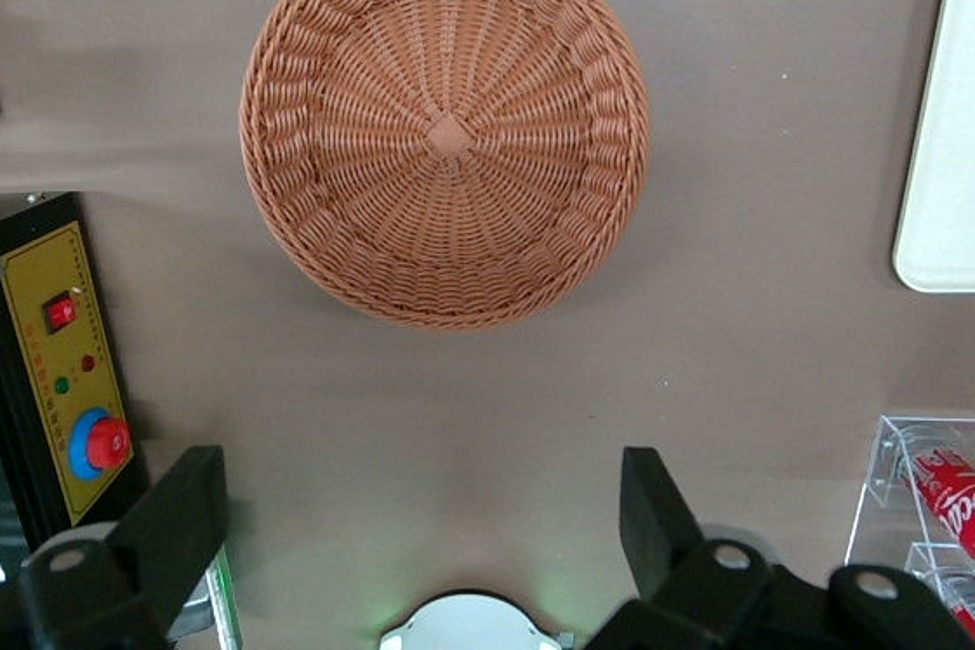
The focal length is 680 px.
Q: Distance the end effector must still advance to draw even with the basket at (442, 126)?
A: 37.1 centimetres
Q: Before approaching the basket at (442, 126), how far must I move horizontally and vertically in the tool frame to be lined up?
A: Left 1.4 centimetres, up 8.1 centimetres
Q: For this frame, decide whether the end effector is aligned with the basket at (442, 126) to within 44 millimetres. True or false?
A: False
